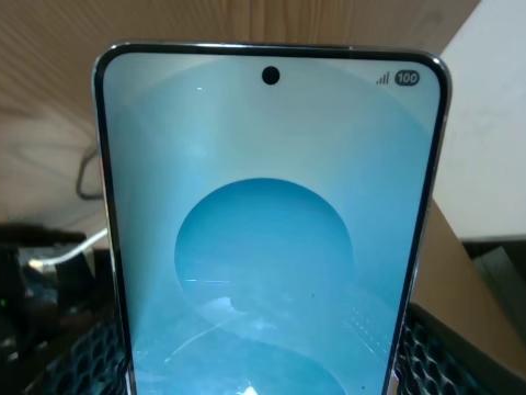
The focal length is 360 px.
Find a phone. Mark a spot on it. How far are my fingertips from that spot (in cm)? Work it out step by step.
Where the fingertips would meet: pixel (252, 324), depth ≈ 9.5 cm
Phone: pixel (271, 140), depth ≈ 7.6 cm
Ahead = object depth − fingertip depth = 7.6 − 9.5 = -1.9 cm
Right of the fingertips ≈ 0.4 cm
Down from the fingertips ≈ -4.6 cm
Total distance = √(ahead² + right² + down²) = √((-1.9)² + 0.4² + (-4.6)²) = 5.0 cm
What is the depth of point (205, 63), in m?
0.07
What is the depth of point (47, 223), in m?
0.54
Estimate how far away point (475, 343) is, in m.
0.86
